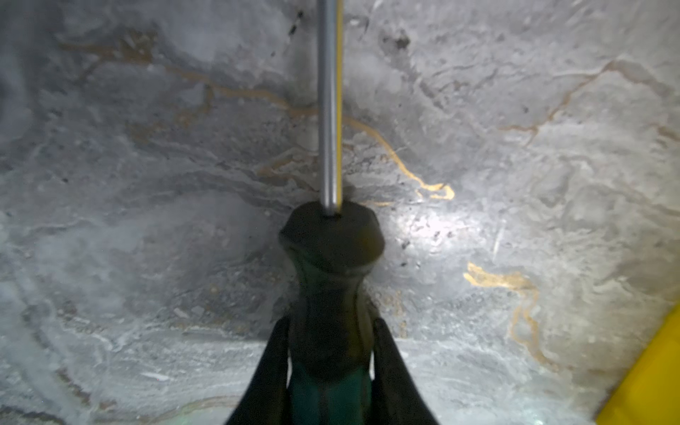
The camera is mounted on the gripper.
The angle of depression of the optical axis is 68°.
